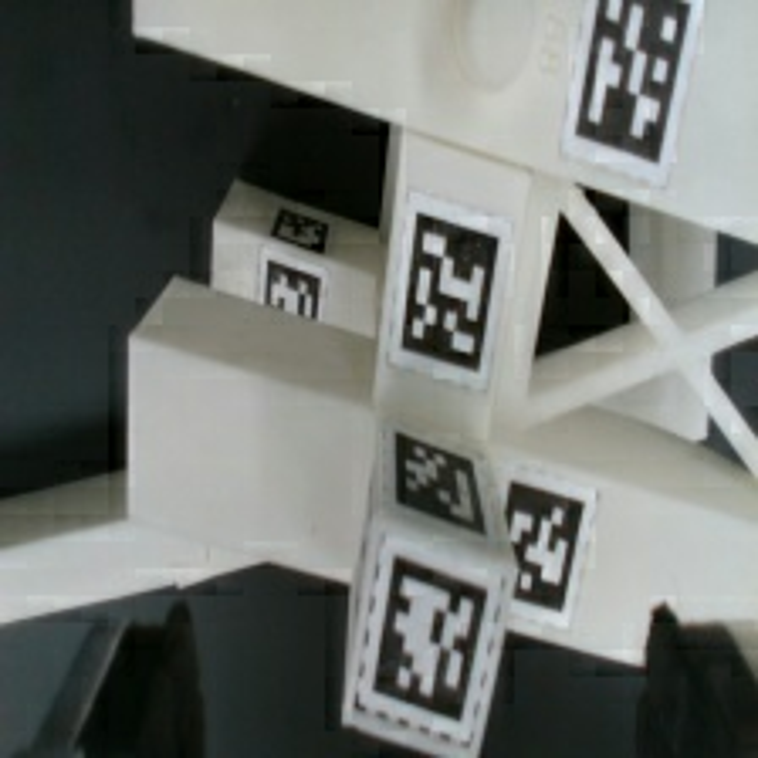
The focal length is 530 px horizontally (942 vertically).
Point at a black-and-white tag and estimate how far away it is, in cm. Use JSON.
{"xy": [634, 59], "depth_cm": 11.4}
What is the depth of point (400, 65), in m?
0.113
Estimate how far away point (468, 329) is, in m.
0.126
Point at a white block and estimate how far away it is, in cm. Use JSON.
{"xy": [252, 428], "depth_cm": 13.0}
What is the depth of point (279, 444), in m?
0.131
